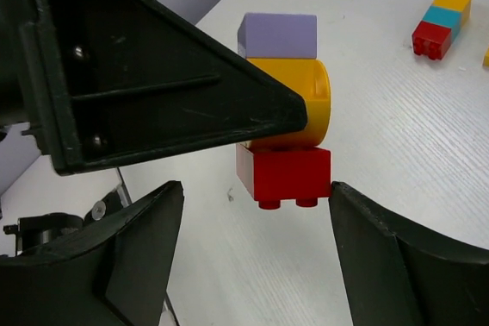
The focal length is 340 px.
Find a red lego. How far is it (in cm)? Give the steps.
Position in the image: (430, 38)
Opposite edges: (413, 36), (449, 46)
Size in the image = √((449 - 413)² + (46 - 36)²) = 37 px
Physical size ≈ 3.9 cm
Distance from the camera = focal length × physical size / size in the image = 340 × 3.9 / 37 = 35.8 cm
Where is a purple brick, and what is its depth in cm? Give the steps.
Position in the image: (268, 34)
Opposite edges: (237, 35), (316, 36)
Size in the image = √((316 - 237)² + (36 - 35)²) = 79 px
Physical size ≈ 3.5 cm
Distance from the camera = focal length × physical size / size in the image = 340 × 3.5 / 79 = 15.1 cm
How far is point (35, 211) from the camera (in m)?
0.594
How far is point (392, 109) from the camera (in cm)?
36.6
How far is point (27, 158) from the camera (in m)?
0.638
